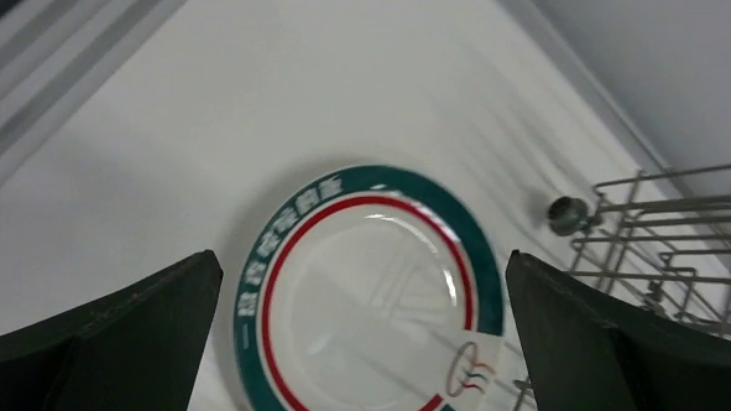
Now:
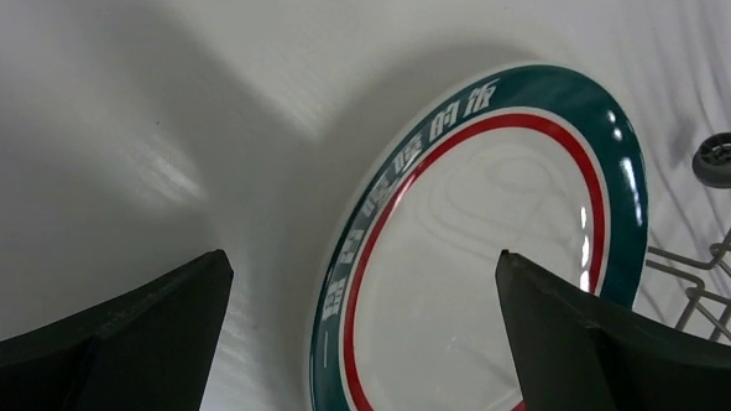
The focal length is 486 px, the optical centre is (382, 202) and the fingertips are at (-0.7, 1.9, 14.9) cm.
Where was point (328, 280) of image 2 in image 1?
[240, 290]
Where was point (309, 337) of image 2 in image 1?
[232, 326]
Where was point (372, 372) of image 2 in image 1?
[290, 365]
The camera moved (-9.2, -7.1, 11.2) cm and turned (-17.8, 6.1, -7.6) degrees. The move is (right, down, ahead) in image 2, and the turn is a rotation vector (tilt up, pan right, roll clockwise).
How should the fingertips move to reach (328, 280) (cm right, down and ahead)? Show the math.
Same point in image 1: (240, 290)
Lens distortion: small
Corrected for the turn = (240, 290) rotated by (17.8, -6.1, 7.6) degrees = (181, 115)
Parallax in y = 115 - 280 = -165 px
Pixels from centre = 115 - 202 = -87 px
Depth = (focal length * move down - pixels from centre * move ahead) / parallax = (486 * (-7.1) - (-87) * 11.2) / (-165) = (-3450.6 - (-974.4)) / (-165) = -2476.2 / (-165) = 15.0 cm
Right of the camera = (x - centre x) * depth / focal length = (328 - 382) * 15.0 / 486 = -1.7 cm
Down from the camera = (y - centre y) * depth / focal length = (280 - 202) * 15.0 / 486 = 2.4 cm
From the fingertips = (right, down, depth) - fingertips = (-1.7, 2.4, 15.0) - (-0.7, 1.9, 14.9) = (-1.0, 0.5, 0.1) cm
Would closing now pinch that exact spot? yes
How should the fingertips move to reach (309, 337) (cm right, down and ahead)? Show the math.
Same point in image 1: (232, 326)
Lens distortion: small
Corrected for the turn = (232, 326) rotated by (17.8, -6.1, 7.6) degrees = (172, 150)
Parallax in y = 150 - 337 = -187 px
Pixels from centre = 150 - 202 = -52 px
Depth = (focal length * move down - pixels from centre * move ahead) / parallax = (486 * (-7.1) - (-52) * 11.2) / (-187) = (-3450.6 - (-582.4)) / (-187) = -2868.2 / (-187) = 15.3 cm
Right of the camera = (x - centre x) * depth / focal length = (309 - 382) * 15.3 / 486 = -2.3 cm
Down from the camera = (y - centre y) * depth / focal length = (337 - 202) * 15.3 / 486 = 4.2 cm
From the fingertips = (right, down, depth) - fingertips = (-2.3, 4.2, 15.3) - (-0.7, 1.9, 14.9) = (-1.6, 2.3, 0.4) cm
Would closing now pinch that exact spot? no
